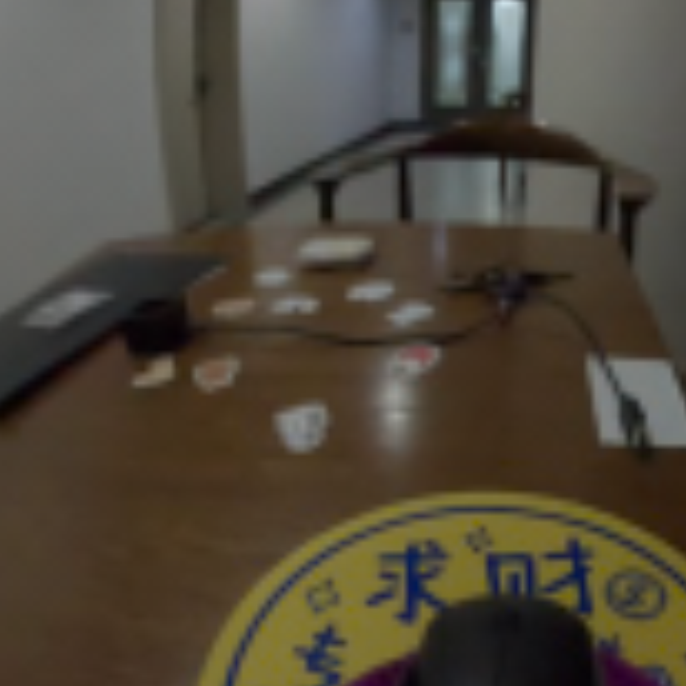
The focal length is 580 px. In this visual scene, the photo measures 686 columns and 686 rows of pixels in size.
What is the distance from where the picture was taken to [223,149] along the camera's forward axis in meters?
3.598

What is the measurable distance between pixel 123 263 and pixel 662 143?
1183 mm

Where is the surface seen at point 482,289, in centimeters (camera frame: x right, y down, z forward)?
(11.1, -4.5, 46.5)

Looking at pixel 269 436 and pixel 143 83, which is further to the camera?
pixel 143 83

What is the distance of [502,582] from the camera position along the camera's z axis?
20.5cm

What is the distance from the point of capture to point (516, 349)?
372mm

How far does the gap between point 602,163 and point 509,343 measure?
86.2 centimetres

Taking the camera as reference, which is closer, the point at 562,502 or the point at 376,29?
the point at 562,502

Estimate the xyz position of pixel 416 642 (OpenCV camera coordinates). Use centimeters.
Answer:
(2.2, 10.6, 18.7)

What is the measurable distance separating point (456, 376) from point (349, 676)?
0.678ft

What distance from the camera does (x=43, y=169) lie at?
209.2 cm

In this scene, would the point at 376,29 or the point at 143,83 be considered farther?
the point at 376,29

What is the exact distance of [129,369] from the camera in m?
0.417

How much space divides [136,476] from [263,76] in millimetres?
3940

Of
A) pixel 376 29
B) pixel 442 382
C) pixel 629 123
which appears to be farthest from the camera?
pixel 376 29

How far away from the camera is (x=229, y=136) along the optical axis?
3.553 m

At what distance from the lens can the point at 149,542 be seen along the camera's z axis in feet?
0.839

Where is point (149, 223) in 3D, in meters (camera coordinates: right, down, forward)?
(-1.022, -0.640, 2.860)

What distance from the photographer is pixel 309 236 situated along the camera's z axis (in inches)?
25.59

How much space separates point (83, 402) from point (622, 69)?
1.342m

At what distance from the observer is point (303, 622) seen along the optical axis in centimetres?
20.3

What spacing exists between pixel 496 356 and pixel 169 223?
9.628 feet

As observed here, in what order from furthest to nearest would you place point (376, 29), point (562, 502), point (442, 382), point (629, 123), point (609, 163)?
point (376, 29)
point (629, 123)
point (609, 163)
point (442, 382)
point (562, 502)
